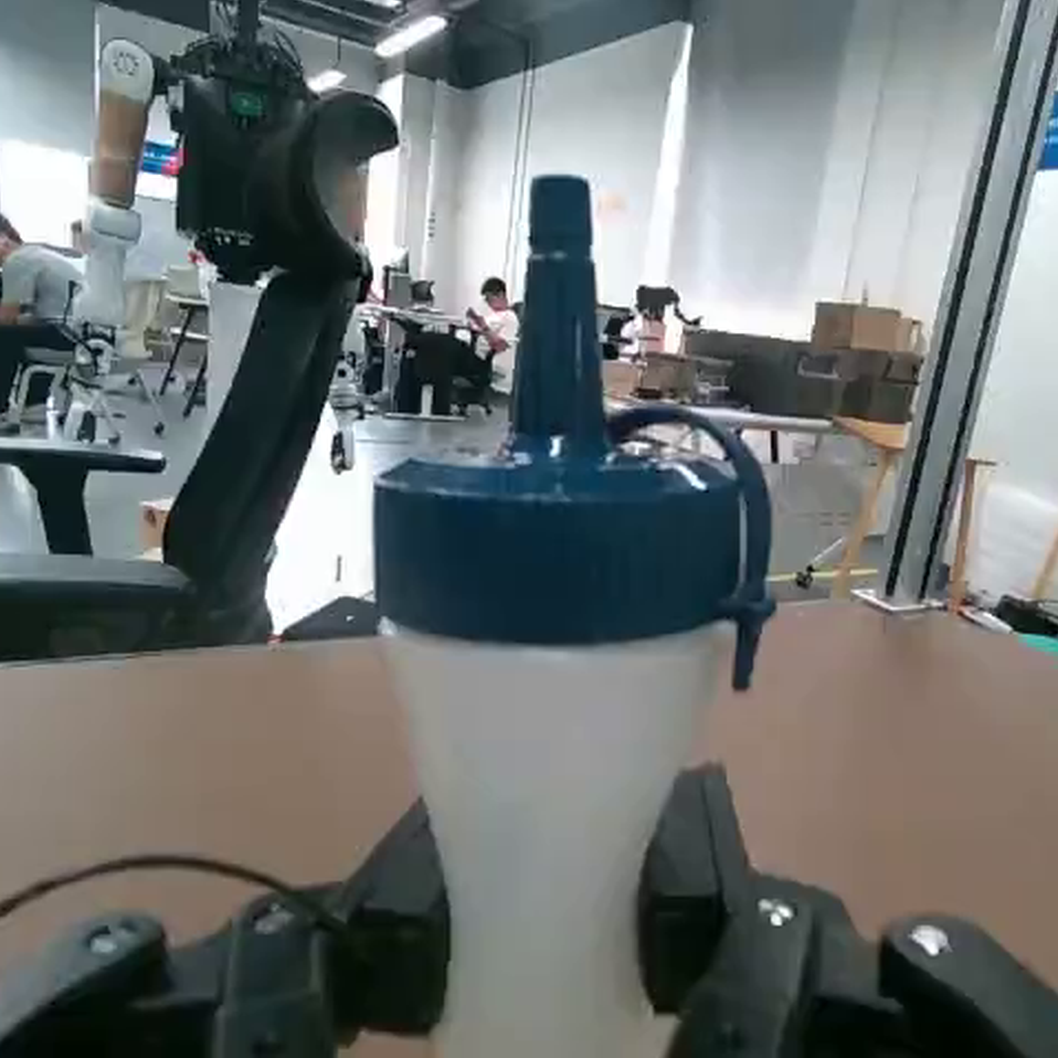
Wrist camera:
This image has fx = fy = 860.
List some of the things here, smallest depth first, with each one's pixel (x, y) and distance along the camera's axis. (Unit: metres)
cardboard box: [619, 378]; 2.458 m
cardboard box: [674, 376]; 2.533 m
cardboard box: [836, 325]; 2.974 m
black office chair: [469, 389]; 5.877 m

